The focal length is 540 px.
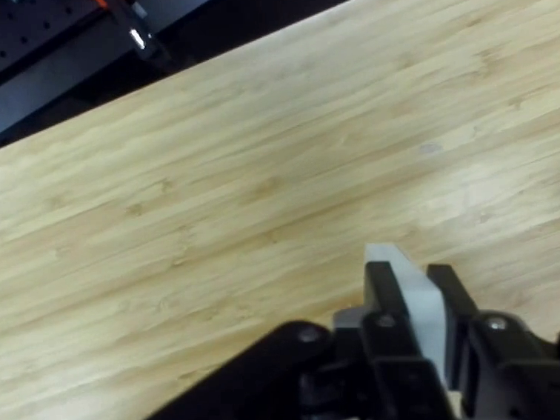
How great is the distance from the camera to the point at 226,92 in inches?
11.66

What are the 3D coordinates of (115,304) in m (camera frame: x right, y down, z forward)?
(-0.092, 0.054, 0.312)

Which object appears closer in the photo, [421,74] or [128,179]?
[421,74]

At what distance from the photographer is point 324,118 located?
0.288 m

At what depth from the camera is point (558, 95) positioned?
0.268m

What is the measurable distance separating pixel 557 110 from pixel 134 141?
22.3 centimetres

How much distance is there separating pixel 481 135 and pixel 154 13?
1.162ft

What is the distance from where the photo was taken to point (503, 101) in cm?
27.2

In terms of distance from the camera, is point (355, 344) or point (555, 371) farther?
point (355, 344)

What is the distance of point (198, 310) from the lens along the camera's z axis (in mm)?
304

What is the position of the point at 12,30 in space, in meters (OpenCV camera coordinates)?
(-0.245, -0.166, 0.528)

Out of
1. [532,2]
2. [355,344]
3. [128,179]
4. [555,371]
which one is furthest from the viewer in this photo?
[128,179]

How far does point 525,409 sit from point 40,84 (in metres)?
0.549

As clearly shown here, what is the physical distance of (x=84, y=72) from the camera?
53.5cm

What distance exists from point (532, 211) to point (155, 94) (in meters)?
0.209

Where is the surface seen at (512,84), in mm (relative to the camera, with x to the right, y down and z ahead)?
(118, -64, 271)

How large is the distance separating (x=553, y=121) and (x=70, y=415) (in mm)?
312

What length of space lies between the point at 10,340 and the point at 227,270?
0.137 meters

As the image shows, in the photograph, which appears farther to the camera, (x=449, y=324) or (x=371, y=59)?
(x=371, y=59)

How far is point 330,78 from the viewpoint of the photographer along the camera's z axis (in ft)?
0.939

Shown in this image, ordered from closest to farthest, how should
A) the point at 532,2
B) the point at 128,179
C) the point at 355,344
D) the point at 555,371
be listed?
1. the point at 555,371
2. the point at 355,344
3. the point at 532,2
4. the point at 128,179

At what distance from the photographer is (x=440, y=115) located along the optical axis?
0.278 meters

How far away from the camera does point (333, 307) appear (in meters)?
0.292
